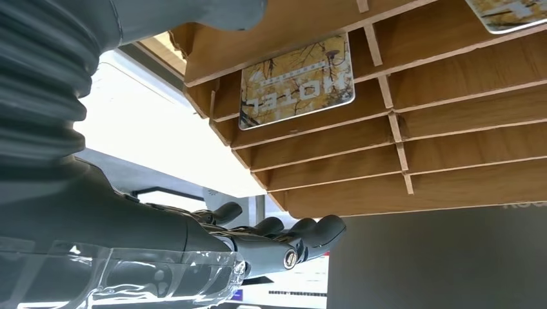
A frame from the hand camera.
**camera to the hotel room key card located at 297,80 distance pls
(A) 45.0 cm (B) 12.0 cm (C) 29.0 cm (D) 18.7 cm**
B

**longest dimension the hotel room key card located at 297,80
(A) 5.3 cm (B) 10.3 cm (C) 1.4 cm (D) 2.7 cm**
A

